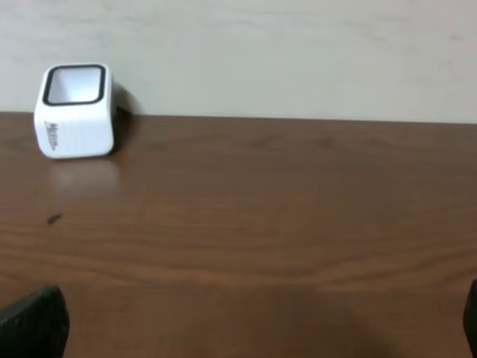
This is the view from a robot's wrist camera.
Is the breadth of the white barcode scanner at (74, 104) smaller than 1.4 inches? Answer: no
